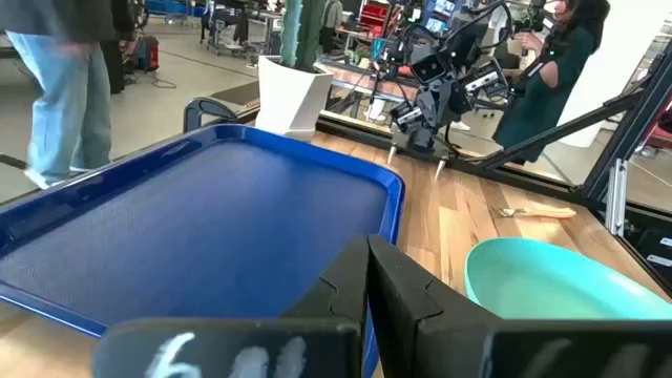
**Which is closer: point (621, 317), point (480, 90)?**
point (621, 317)

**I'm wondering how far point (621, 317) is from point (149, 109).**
around 365.5 centimeters

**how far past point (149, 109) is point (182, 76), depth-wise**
around 120.7 centimeters

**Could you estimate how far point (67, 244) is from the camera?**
around 31.9 centimeters

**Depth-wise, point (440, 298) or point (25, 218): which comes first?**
point (440, 298)

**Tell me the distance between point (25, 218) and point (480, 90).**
around 61.8 centimeters

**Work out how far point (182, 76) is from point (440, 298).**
around 505.9 centimeters

